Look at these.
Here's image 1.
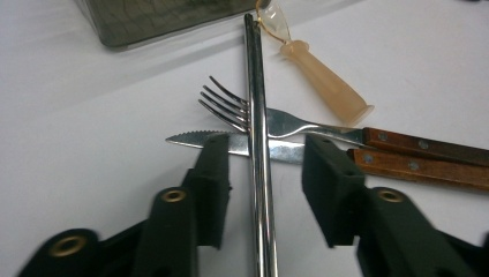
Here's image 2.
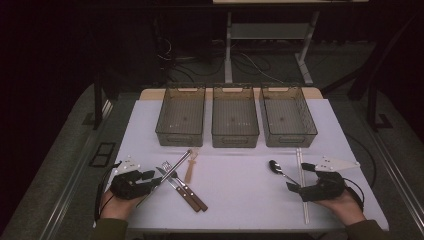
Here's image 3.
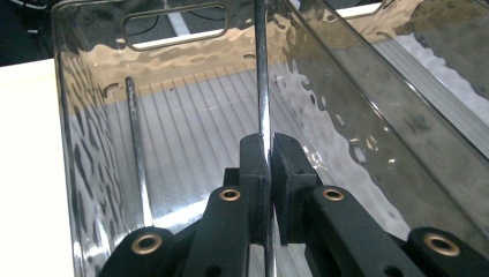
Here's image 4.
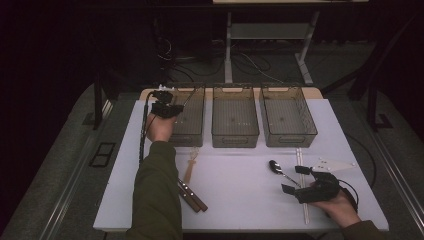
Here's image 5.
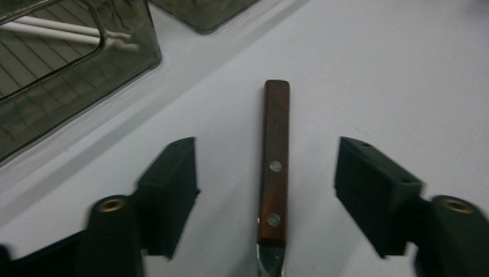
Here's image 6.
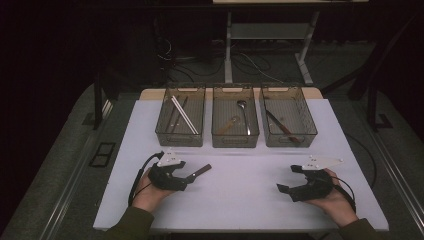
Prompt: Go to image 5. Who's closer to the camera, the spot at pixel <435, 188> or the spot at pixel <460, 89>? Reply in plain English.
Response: The nearer one is the spot at pixel <435, 188>.

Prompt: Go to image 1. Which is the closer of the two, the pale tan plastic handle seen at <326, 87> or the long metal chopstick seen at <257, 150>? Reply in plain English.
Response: The long metal chopstick, by the look of it.

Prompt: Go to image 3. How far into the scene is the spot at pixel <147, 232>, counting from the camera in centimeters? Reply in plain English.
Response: About 6.2 cm from the camera.

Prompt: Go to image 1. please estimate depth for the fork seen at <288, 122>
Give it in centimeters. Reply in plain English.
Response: Estimated at 16.0 cm.

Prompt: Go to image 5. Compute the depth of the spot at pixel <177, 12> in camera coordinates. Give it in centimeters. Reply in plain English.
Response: 19.3 cm from the camera.

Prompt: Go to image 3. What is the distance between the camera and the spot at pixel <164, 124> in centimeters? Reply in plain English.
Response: Depth: 20.5 cm.

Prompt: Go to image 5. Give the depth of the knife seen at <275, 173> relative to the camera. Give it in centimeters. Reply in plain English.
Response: It's roughly 12.7 cm from the lens.

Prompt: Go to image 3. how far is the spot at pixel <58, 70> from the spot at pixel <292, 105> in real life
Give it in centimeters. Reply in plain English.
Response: Close to 16.5 cm.

